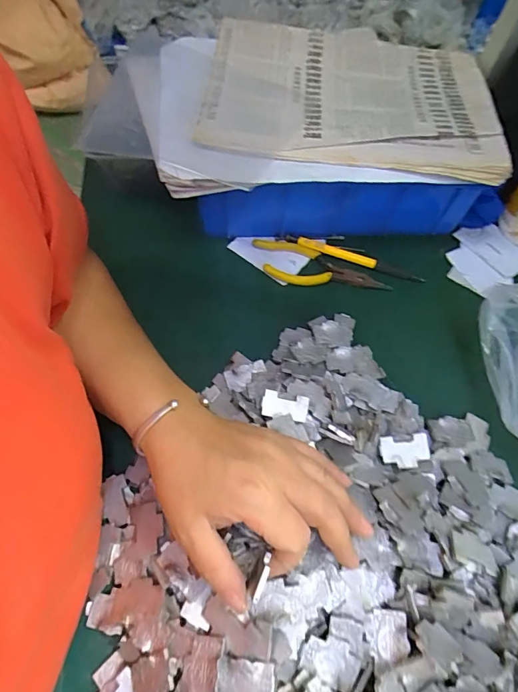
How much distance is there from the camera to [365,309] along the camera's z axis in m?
0.415

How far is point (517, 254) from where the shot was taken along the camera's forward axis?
449mm

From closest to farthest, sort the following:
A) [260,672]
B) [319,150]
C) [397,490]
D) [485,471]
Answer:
1. [260,672]
2. [397,490]
3. [485,471]
4. [319,150]

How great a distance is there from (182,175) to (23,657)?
33.4cm

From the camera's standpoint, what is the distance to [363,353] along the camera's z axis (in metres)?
0.377

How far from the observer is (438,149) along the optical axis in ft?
1.215

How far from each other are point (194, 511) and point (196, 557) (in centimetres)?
2.7

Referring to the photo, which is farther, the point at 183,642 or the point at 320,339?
the point at 320,339

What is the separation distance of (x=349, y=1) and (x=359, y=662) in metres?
2.916

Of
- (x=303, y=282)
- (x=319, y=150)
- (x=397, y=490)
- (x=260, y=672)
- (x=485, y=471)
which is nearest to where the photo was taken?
(x=260, y=672)

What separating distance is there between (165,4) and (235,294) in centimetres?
246.9

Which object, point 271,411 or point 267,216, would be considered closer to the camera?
point 271,411

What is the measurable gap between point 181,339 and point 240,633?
0.258 meters

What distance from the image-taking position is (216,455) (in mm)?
249

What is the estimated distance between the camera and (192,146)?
0.376m

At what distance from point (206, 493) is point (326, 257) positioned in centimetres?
28.2

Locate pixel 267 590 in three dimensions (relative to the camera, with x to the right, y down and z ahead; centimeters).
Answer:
(0.5, 15.3, 26.2)

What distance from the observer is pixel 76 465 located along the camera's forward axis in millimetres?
243

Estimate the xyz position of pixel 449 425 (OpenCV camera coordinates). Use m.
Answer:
(0.157, 0.065, 0.346)

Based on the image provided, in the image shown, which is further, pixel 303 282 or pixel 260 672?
pixel 303 282

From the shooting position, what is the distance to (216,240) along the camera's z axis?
45.0 cm

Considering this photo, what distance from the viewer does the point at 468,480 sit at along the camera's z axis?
323 mm

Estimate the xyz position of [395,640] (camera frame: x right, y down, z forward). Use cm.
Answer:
(8.4, 18.1, 25.8)
